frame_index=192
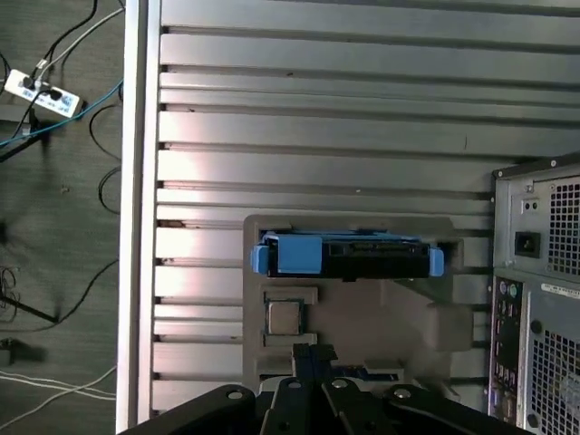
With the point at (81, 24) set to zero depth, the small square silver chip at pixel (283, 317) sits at -83.6 centimeters.
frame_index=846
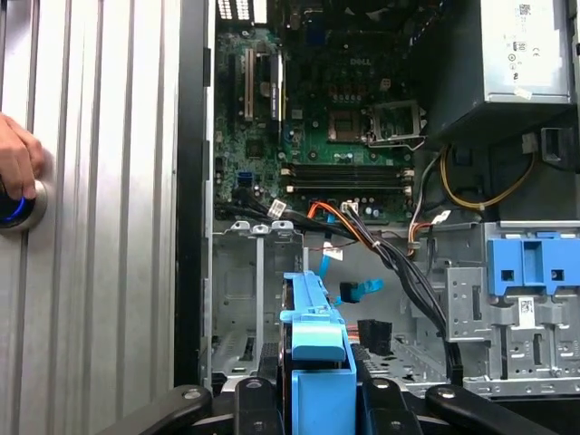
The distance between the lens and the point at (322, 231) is 38.2 centimeters.
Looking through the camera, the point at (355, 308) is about 45.0 centimeters away.
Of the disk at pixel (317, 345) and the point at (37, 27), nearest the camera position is the disk at pixel (317, 345).
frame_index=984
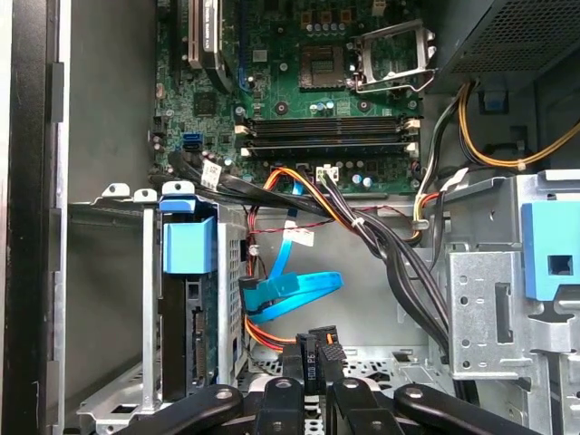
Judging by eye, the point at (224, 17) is 27.3 centimeters from the camera.
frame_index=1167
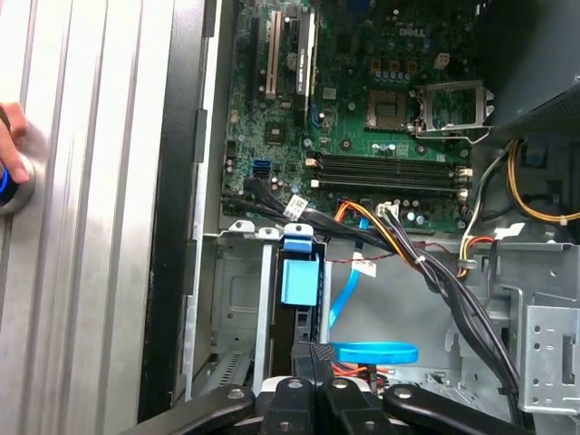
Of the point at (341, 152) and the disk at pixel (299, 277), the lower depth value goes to the disk at pixel (299, 277).
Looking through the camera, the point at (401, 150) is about 35.9 centimeters away.
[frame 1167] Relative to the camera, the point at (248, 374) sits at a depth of 30.1 centimeters.
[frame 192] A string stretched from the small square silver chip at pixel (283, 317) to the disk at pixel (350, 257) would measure 15.9 centimeters.
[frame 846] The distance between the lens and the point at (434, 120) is 40.4 centimeters.
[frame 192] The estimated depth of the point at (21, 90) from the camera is 115.0 centimeters.
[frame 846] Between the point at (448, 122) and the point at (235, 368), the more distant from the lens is the point at (448, 122).
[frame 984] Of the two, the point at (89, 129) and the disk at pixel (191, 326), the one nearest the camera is the disk at pixel (191, 326).
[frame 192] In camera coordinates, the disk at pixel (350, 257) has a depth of 22.0 centimeters.
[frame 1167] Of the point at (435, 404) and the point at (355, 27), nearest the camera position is the point at (435, 404).
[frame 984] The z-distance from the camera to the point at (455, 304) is 17.1 centimeters.
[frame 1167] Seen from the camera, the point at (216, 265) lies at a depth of 36.9 centimeters.
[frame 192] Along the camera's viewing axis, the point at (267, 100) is 37.4 centimeters out.
